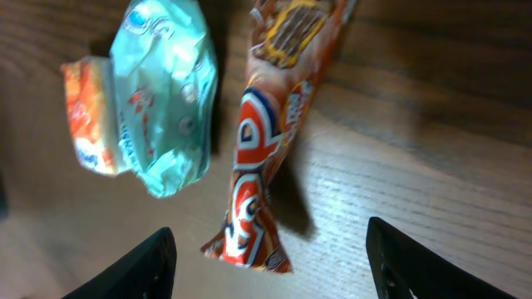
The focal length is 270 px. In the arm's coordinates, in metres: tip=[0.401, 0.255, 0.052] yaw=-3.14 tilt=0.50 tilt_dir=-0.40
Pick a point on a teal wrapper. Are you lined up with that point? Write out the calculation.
Teal wrapper: pixel (161, 49)
Where the gripper would land: (314, 188)
Offset right in the image ≈ -0.062 m
Offset up in the image ≈ 0.071 m
Image right, in the arm's axes = (cos(yaw), sin(yaw)) = (cos(-3.14), sin(-3.14)) = (-1.000, -0.002)
Image up, in the arm's axes = (-sin(yaw), cos(yaw)) = (0.002, -1.000)
Move = offset right × image right + offset up × image up = -0.062 × (-1.000, -0.002) + 0.071 × (0.002, -1.000) = (0.062, -0.071) m
Goal = tip + move = (0.401, 0.255) + (0.062, -0.071) = (0.463, 0.184) m
Length of the move = √(0.062² + (-0.071)²) = 0.094 m
Lined up (within 0.02 m)? 0.094 ≥ 0.02, so no
